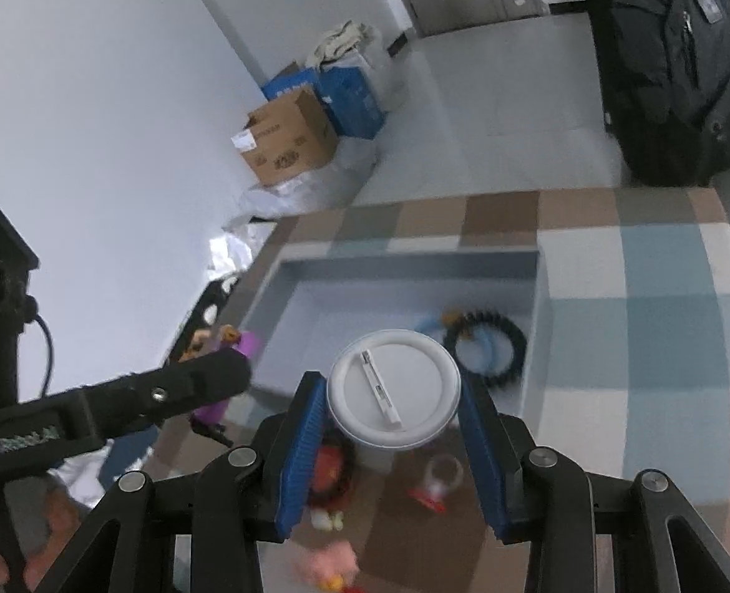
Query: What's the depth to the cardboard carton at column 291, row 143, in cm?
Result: 108.4 cm
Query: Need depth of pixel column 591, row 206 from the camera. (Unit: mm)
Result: 249 mm
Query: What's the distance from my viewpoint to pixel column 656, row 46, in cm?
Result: 23.2 cm
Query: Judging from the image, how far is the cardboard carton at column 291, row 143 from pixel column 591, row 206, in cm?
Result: 100.5 cm
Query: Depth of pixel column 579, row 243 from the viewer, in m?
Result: 0.237 m
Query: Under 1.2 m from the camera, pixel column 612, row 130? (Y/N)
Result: Y
